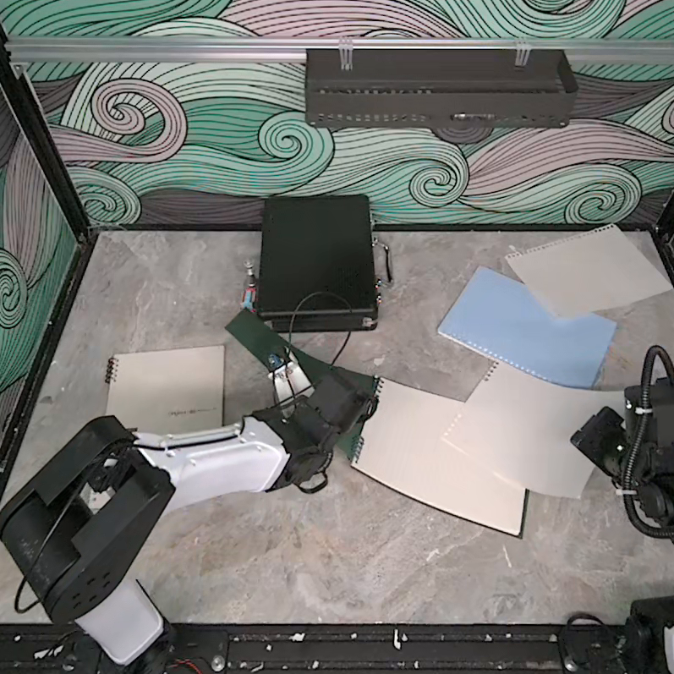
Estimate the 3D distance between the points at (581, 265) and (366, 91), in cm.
55.2
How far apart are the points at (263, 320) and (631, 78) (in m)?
0.738
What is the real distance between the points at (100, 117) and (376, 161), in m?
0.505
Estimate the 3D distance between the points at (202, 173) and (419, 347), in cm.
54.1
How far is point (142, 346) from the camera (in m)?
1.058
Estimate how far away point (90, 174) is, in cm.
119.0
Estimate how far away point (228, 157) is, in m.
1.177
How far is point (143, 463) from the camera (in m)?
0.494
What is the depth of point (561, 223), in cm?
127.6
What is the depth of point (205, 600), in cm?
80.1
